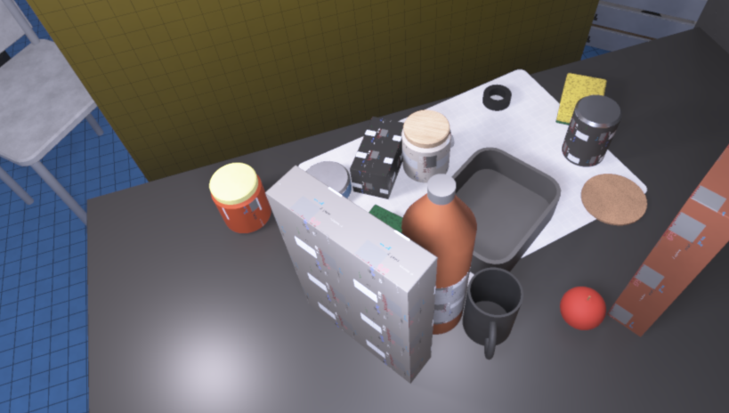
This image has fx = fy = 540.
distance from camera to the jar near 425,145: 0.876 m
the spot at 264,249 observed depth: 0.909 m
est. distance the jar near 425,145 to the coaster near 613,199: 0.331 m
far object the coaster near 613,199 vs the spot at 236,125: The spot at 236,125
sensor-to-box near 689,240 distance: 0.592 m
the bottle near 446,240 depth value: 0.600 m
